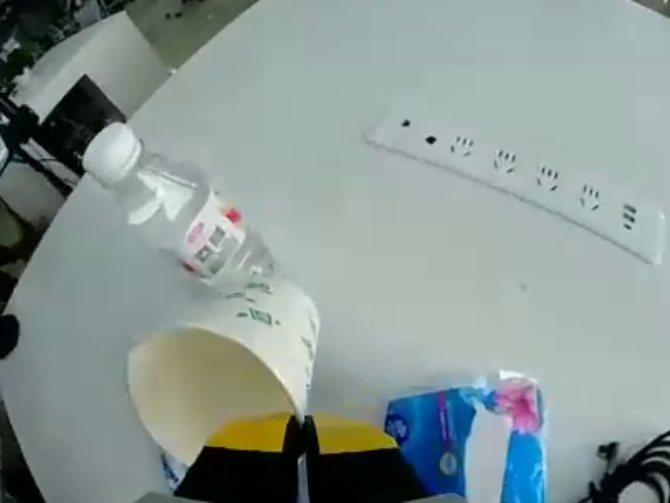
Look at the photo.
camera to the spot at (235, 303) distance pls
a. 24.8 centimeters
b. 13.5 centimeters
b.
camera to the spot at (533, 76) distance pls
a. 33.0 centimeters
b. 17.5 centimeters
a.
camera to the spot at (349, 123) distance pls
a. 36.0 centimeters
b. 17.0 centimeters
a.
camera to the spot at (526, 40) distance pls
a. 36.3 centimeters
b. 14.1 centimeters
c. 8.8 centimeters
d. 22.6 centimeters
a.
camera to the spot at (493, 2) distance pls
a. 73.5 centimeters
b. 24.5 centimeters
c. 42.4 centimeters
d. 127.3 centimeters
c.
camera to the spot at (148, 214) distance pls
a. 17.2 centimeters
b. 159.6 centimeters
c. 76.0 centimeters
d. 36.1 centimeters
a.
